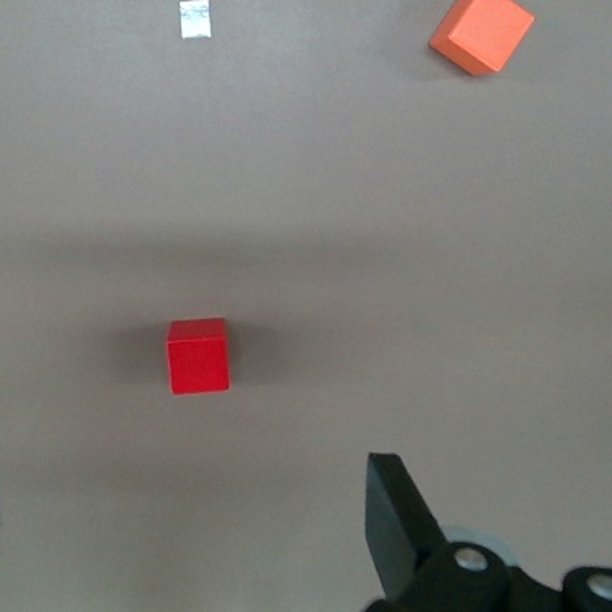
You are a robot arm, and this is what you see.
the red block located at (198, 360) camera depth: 20.5 inches.
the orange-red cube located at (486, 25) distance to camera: 18.8 inches.
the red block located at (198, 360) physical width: 1.9 inches.
